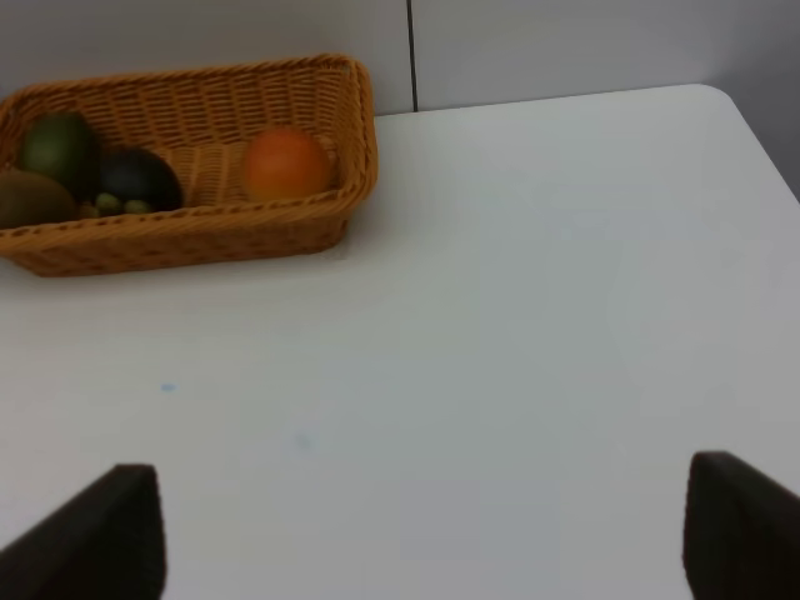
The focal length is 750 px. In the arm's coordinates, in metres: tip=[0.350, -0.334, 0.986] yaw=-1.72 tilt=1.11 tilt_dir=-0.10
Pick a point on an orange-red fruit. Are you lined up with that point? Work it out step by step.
Orange-red fruit: pixel (288, 165)
Where the gripper would land if it went straight down: below the picture
Offset right in the picture ≈ -0.102 m
Offset up in the picture ≈ 0.377 m
Picture right, in the arm's axes = (cos(yaw), sin(yaw)) = (cos(-1.72), sin(-1.72)) = (-0.149, -0.989)
Picture up, in the arm's axes = (-sin(yaw), cos(yaw)) = (0.989, -0.149)
Move = offset right × picture right + offset up × picture up = -0.102 × (-0.149, -0.989) + 0.377 × (0.989, -0.149) = (0.388, 0.045) m
Goal = tip + move = (0.350, -0.334) + (0.388, 0.045) = (0.738, -0.289) m
Length of the move = √(0.388² + 0.045²) = 0.391 m
Lined up (within 0.02 m)? 0.391 ≥ 0.02, so no
